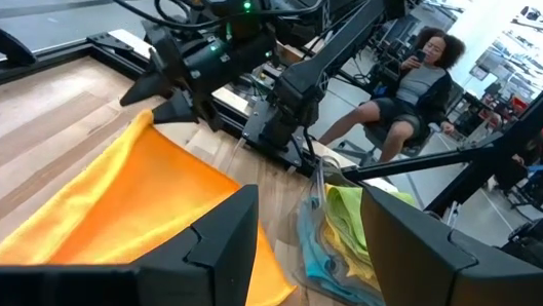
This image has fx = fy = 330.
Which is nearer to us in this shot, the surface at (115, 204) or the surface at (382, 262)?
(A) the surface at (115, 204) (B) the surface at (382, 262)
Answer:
(B) the surface at (382, 262)
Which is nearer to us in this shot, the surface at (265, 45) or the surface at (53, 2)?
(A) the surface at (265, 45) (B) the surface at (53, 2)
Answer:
(A) the surface at (265, 45)
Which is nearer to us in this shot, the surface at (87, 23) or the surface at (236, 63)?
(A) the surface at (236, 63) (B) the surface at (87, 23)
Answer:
(A) the surface at (236, 63)
